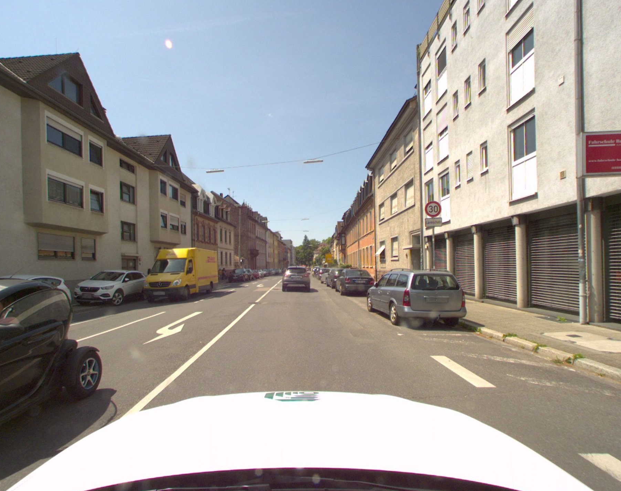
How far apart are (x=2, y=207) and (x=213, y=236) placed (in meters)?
29.1

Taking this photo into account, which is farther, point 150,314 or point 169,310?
point 169,310

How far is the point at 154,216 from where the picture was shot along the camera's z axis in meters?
26.3

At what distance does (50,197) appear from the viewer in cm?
1590

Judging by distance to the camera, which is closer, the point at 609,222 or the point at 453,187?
the point at 609,222

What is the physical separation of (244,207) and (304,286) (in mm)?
47324

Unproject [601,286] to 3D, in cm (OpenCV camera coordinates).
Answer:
(641, 92, 786)

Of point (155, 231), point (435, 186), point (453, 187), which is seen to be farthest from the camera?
point (155, 231)

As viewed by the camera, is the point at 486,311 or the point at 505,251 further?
the point at 505,251

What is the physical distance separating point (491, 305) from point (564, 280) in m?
2.21

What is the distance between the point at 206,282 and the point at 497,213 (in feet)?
48.9

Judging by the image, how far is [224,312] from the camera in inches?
431

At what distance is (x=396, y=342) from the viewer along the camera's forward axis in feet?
22.0

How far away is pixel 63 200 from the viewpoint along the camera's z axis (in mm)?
16419

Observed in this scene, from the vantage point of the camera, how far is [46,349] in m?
3.25

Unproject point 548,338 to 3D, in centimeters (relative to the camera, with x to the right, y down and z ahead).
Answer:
(450, 175, 661)

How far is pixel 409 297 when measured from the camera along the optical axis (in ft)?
27.2

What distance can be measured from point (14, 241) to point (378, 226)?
945 inches

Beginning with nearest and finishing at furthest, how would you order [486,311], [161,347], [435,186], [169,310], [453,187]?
[161,347] < [486,311] < [169,310] < [453,187] < [435,186]

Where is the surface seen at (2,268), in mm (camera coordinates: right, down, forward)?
(-13178, 938, 13246)

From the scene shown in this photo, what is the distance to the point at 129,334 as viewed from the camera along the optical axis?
25.2 feet

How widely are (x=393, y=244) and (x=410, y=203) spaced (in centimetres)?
516

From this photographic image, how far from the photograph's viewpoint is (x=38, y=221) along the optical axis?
14.7 metres
